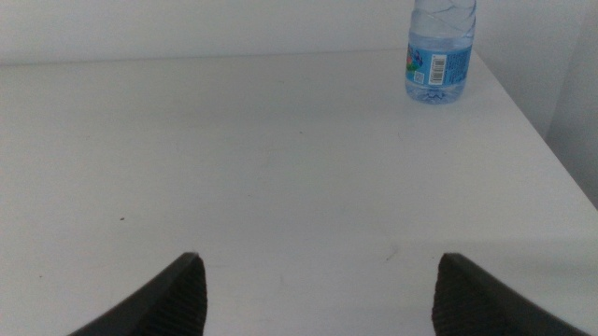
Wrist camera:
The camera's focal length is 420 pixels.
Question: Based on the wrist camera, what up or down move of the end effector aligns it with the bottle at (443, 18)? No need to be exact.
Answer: up: 64 millimeters

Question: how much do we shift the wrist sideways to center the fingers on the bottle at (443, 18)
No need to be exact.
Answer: right: 135 millimeters

